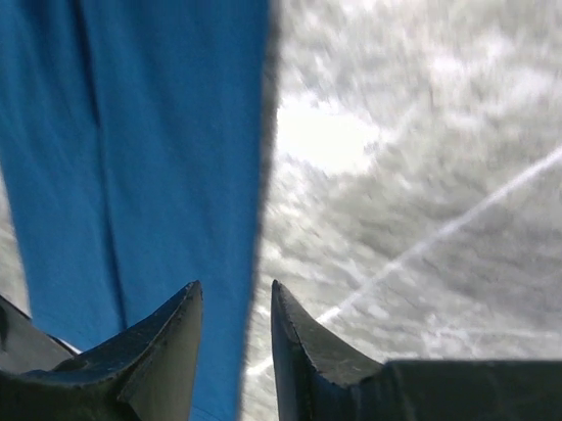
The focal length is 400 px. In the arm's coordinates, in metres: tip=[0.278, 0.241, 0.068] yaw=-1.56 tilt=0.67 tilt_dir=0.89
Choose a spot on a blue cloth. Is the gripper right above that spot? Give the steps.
Blue cloth: pixel (124, 102)
Where the gripper would land: (299, 236)
Gap right in the picture ≈ -0.097 m
Gap up in the picture ≈ 0.056 m
Picture right, in the arm's axes = (cos(yaw), sin(yaw)) = (cos(-1.56), sin(-1.56)) = (0.011, -1.000)
Picture up, in the arm's axes = (-sin(yaw), cos(yaw)) = (1.000, 0.011)
Move = gap right · picture right + gap up · picture up = -0.097 · (0.011, -1.000) + 0.056 · (1.000, 0.011) = (0.055, 0.098) m
New position = tip + move = (0.278, 0.241) + (0.055, 0.098) = (0.333, 0.339) m
Length of the move = √(0.055² + 0.098²) = 0.112 m
Lined up (within 0.02 m)? 0.112 ≥ 0.02, so no
